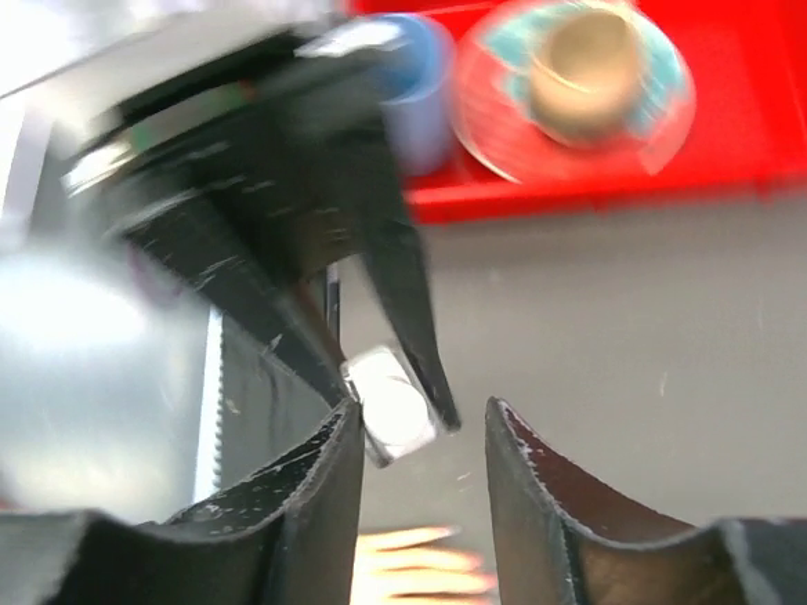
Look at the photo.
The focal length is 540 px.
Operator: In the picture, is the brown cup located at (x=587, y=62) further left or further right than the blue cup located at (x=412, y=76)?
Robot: right
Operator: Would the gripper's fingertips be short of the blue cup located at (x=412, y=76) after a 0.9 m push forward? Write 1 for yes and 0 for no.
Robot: 0
